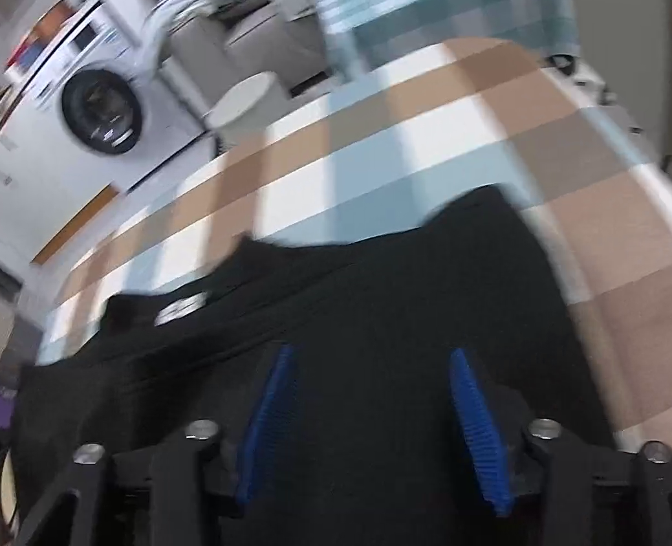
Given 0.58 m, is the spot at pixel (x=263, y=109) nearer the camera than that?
no
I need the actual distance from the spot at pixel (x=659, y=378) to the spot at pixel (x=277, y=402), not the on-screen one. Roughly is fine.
0.15 m
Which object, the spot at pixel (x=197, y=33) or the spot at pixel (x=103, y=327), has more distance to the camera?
the spot at pixel (x=197, y=33)
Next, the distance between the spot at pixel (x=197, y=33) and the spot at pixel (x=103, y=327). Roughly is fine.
1.38 m
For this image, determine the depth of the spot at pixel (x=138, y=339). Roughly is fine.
0.31 m
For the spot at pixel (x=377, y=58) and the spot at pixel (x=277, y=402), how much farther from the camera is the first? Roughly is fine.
0.72 m
